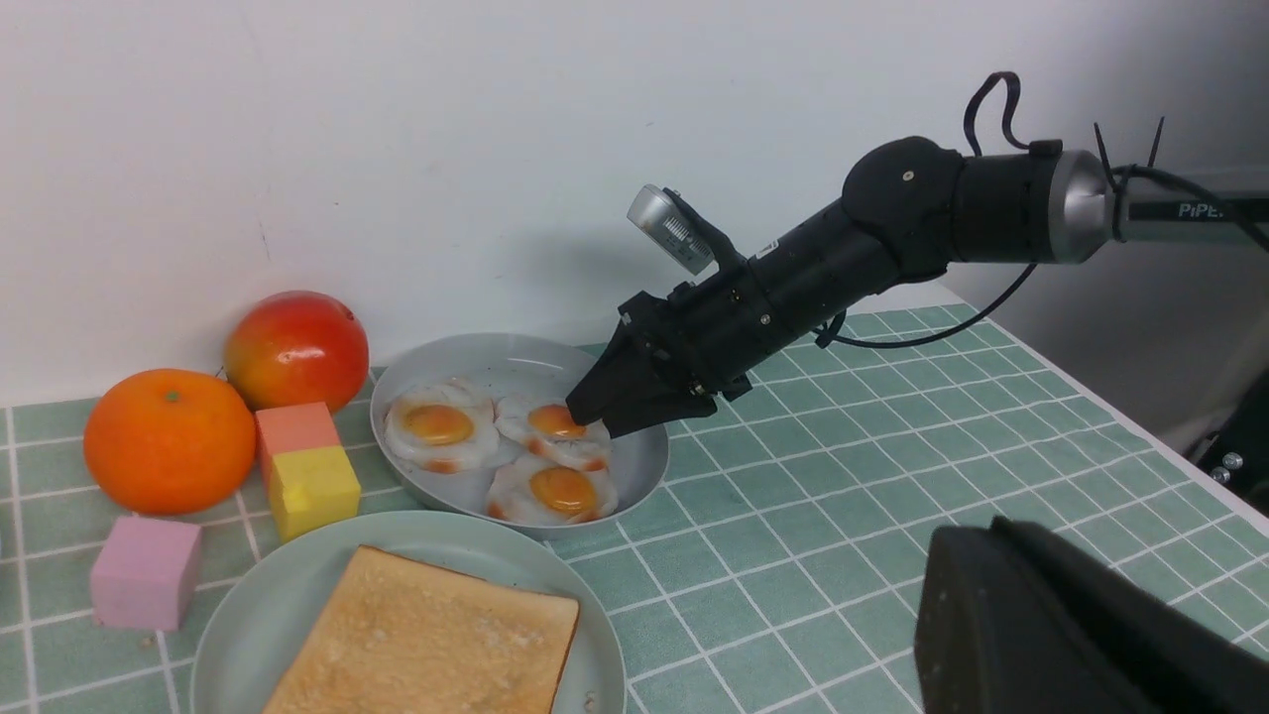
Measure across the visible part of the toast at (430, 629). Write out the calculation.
Actual span ≈ 12.1 cm
Edges: (312, 629), (575, 629)
Span in the image = 575 − 312 = 263 px
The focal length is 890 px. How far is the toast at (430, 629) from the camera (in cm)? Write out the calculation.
Distance = focal length × actual span ÷ span in the image = 890 × 12.1 ÷ 263 = 40.9 cm
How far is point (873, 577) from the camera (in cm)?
56.0
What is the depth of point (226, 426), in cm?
45.5
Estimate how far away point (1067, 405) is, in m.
0.810
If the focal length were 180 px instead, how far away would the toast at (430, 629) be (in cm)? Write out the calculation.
Distance = focal length × actual span ÷ span in the image = 180 × 12.1 ÷ 263 = 8.3 cm
